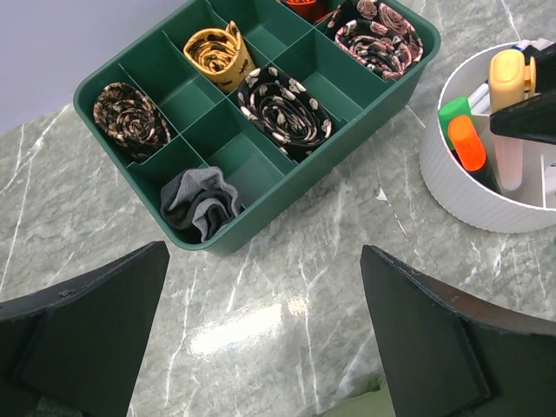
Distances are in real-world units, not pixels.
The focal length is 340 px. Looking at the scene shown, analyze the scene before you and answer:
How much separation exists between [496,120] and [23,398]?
21.0 centimetres

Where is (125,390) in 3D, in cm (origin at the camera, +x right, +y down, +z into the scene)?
(-5.0, 5.9, 11.1)

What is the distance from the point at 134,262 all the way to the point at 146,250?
1.3cm

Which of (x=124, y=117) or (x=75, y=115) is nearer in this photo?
(x=124, y=117)

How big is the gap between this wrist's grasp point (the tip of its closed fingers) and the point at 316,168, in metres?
0.19

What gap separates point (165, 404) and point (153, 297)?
249 mm

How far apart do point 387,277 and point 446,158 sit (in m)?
0.19

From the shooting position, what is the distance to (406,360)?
9.7 cm

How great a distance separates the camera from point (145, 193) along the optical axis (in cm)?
30.8

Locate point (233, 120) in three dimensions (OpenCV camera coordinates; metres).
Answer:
(-0.048, -0.099, 0.371)

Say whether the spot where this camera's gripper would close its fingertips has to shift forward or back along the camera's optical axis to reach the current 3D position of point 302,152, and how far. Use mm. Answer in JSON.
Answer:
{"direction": "forward", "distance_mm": 169}

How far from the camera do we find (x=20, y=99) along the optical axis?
432mm

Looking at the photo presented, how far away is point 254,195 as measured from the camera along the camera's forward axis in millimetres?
372

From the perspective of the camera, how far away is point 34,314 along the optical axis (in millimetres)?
71

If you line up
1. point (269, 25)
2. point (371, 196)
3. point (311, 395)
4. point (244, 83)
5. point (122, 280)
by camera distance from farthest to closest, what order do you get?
point (269, 25), point (371, 196), point (244, 83), point (311, 395), point (122, 280)

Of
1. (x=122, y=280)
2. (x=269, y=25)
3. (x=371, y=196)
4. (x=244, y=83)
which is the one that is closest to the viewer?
(x=122, y=280)

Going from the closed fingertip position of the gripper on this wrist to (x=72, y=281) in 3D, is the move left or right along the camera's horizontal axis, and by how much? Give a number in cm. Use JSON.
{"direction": "left", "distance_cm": 5.3}

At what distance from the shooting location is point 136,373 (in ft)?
0.39

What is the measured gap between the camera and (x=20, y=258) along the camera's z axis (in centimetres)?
39.6

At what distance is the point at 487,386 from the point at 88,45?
0.49 metres

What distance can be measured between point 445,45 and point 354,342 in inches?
13.95

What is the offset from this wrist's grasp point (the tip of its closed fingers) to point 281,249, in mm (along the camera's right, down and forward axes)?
(10, 23, 204)

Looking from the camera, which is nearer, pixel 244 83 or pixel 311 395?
pixel 311 395

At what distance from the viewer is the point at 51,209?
41.0cm

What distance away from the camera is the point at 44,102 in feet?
1.47

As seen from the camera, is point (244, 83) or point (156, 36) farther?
point (156, 36)

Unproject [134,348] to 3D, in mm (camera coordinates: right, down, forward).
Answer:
(-49, 48, 117)
